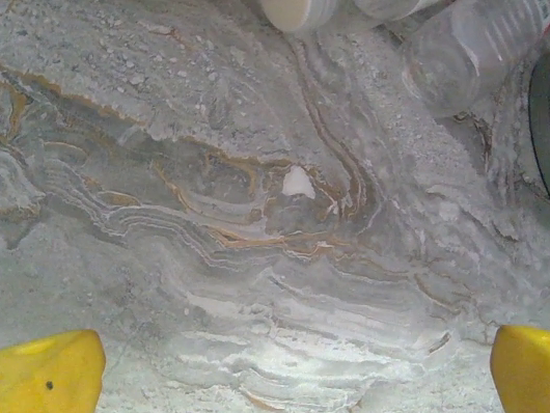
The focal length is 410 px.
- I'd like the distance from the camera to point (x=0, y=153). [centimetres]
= 15.6
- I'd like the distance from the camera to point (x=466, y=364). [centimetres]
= 27.9
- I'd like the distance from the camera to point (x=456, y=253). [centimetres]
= 29.0
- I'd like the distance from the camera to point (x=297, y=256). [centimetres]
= 21.9
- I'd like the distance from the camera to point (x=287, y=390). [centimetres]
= 20.5
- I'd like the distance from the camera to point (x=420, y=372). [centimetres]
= 25.5
